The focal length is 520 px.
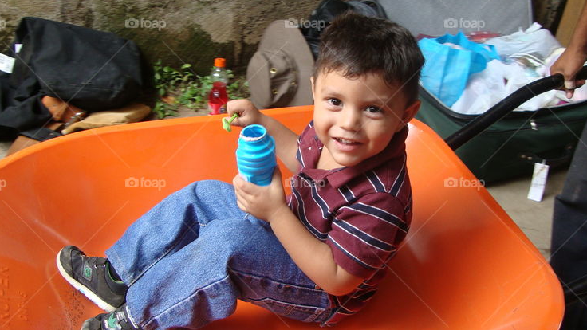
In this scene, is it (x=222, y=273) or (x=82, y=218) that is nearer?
(x=222, y=273)

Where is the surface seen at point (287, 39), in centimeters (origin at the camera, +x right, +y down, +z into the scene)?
(-3, -58, 237)

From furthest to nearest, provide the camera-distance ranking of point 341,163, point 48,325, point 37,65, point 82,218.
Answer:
point 37,65
point 82,218
point 48,325
point 341,163

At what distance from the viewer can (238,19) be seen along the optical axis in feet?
8.41

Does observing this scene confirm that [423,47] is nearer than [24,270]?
No

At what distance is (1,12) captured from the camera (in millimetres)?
2217

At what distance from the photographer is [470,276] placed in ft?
4.27

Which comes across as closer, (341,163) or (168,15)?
(341,163)

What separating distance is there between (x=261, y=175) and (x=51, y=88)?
5.01 ft

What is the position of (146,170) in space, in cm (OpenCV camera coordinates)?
(-41, 2, 143)

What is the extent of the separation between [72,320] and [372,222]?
0.78 m

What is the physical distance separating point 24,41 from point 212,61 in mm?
869

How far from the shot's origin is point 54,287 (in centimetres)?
128

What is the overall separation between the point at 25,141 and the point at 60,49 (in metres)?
0.41

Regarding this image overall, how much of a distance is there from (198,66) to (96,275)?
1588 millimetres

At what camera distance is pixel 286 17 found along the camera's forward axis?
104 inches

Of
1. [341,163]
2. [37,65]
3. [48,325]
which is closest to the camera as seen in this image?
[341,163]

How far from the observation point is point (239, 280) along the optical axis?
1.11 meters

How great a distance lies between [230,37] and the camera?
8.57ft

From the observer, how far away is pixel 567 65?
1.36m

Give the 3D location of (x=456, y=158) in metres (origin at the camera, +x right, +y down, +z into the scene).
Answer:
(0.45, -0.02, 1.42)

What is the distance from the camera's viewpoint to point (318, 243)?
40.2 inches

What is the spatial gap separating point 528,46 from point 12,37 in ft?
7.89
